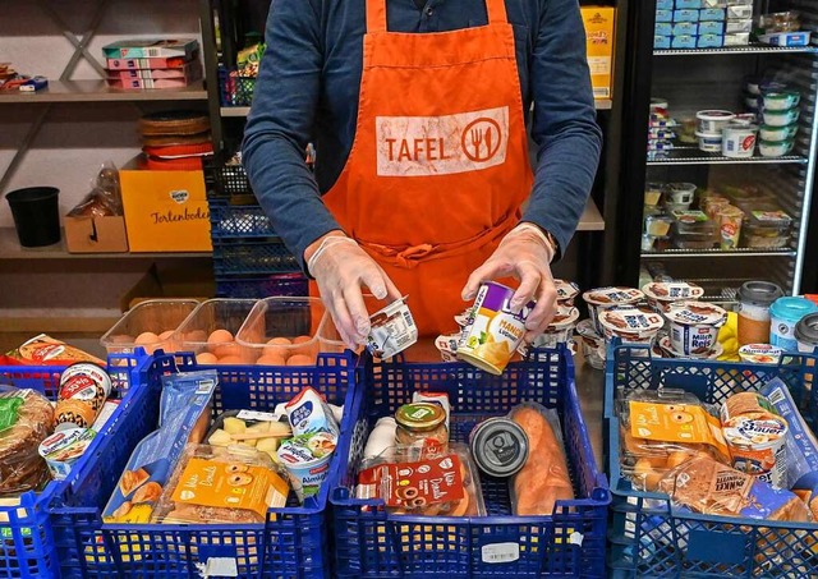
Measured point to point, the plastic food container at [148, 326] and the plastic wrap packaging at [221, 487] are 3 ft apart.
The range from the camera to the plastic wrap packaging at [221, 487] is 7 ft.
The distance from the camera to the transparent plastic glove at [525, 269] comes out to 7 ft.
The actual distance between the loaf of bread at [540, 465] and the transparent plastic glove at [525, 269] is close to 1 ft.
